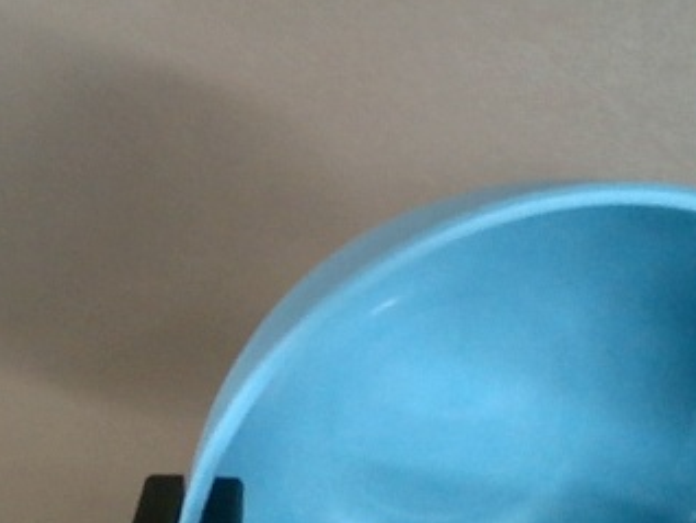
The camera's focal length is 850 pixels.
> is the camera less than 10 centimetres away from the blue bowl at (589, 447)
No
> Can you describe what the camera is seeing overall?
A shiny blue bowl is partly in view against a plain tan surface, with a soft shadow to its left. Two black gripper tips are at the bottom edge, one on either side of the bowl's rim.
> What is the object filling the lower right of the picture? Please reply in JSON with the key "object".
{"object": "bowl"}
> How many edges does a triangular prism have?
A triangular prism has nine edges.
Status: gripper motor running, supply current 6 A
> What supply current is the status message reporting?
The reported supply current is 6 A.
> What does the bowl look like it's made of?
Glazed ceramic or smooth plastic
